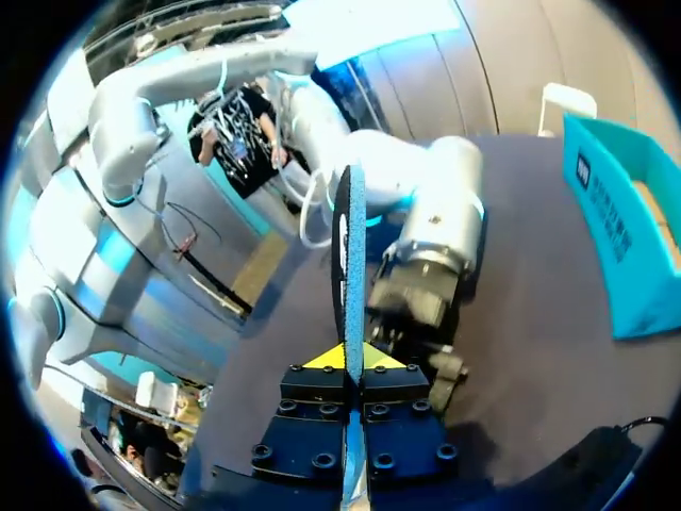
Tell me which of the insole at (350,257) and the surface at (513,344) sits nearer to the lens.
insole at (350,257)
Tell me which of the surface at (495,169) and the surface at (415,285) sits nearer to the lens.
surface at (415,285)
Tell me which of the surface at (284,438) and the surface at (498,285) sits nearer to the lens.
surface at (284,438)
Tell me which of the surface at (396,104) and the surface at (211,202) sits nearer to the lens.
surface at (396,104)
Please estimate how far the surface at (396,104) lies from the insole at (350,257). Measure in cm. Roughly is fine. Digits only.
211
